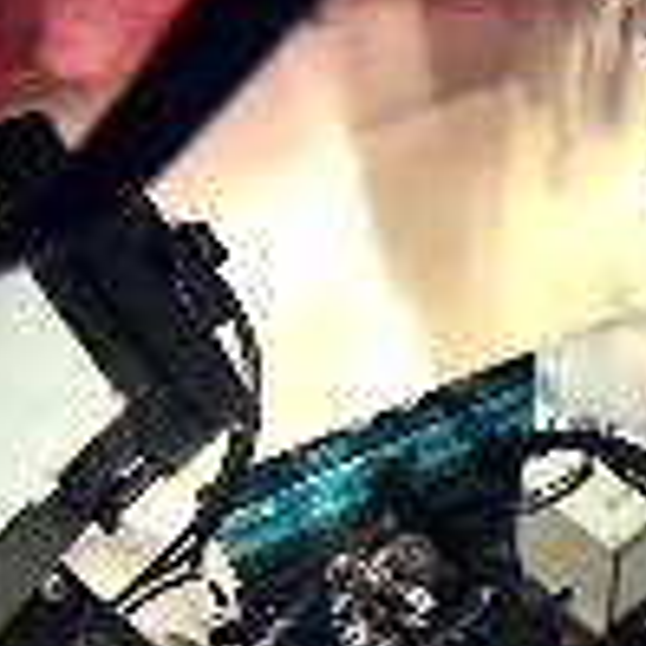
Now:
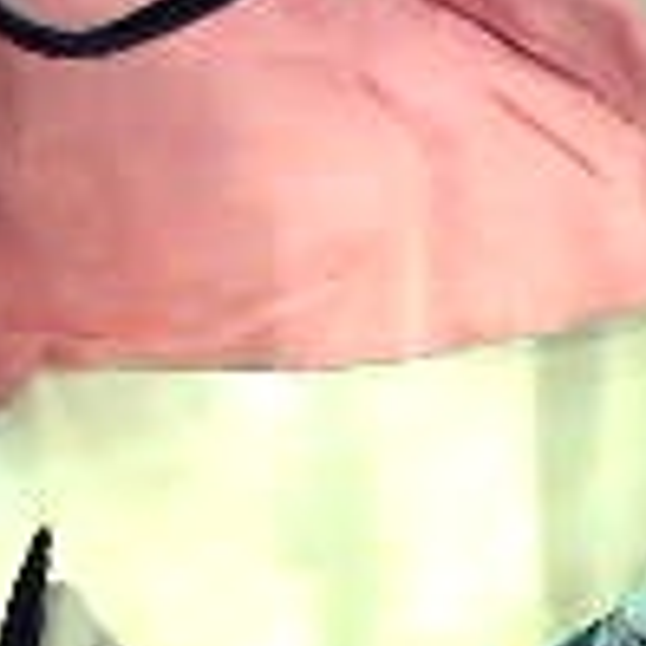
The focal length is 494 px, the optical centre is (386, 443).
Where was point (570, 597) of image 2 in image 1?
[474, 315]
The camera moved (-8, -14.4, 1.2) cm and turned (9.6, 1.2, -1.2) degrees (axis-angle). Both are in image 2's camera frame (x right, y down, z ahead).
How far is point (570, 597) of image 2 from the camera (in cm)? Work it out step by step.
In image 1: (474, 315)
Lens distortion: too large to triangulate
Depth: about 34.3 cm
